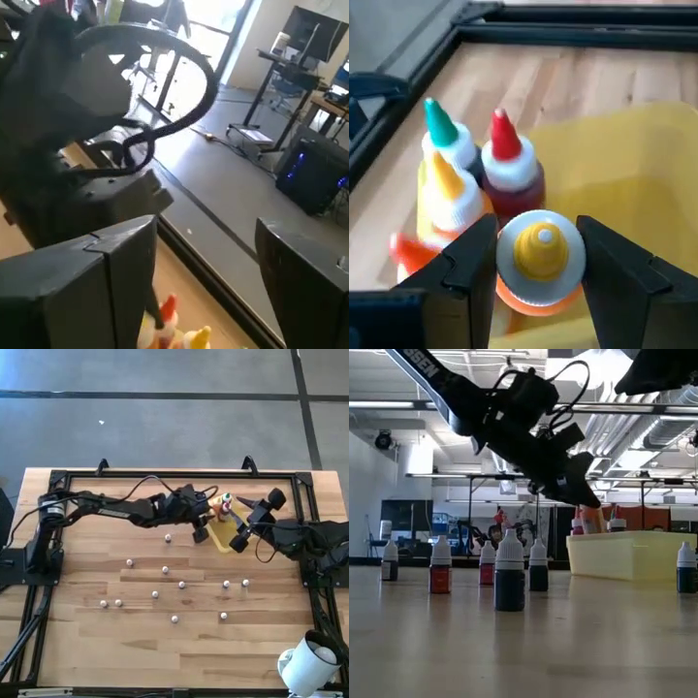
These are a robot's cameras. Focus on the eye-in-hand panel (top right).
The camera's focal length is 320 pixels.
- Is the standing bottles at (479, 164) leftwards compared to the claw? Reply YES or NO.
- YES
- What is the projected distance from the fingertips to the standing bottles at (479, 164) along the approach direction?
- 2.8 in
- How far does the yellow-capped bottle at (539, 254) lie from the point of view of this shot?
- 3.4 in
